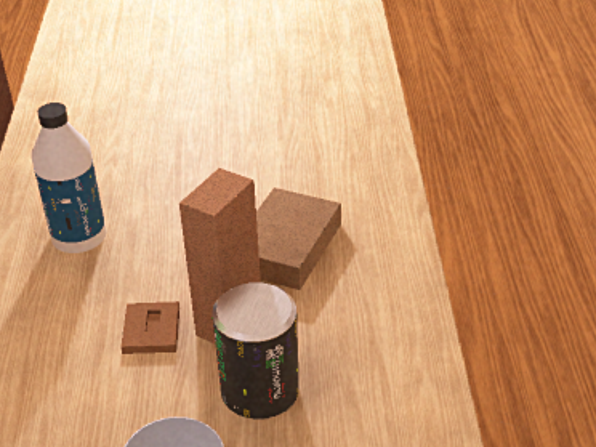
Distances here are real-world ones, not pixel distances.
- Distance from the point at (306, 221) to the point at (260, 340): 0.266 meters
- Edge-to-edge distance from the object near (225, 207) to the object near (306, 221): 0.039 meters
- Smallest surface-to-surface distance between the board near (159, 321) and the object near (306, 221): 0.075 meters
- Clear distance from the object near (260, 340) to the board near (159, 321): 0.063 meters
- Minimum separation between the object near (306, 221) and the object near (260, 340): 0.108 meters
